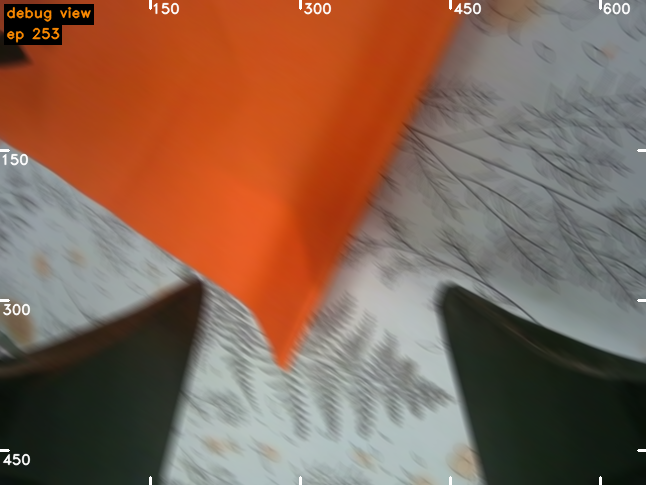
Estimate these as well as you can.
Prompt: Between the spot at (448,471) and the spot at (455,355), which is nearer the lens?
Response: the spot at (455,355)

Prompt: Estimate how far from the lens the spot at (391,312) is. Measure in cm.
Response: 18.2 centimeters

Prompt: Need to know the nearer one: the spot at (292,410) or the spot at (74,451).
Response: the spot at (74,451)

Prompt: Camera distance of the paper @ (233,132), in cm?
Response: 19.5 centimeters

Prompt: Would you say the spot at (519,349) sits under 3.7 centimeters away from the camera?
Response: no

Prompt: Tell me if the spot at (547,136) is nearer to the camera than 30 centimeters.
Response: yes

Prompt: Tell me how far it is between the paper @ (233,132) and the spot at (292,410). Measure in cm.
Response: 15.0 centimeters

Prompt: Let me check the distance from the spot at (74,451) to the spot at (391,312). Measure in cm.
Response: 13.3 centimeters

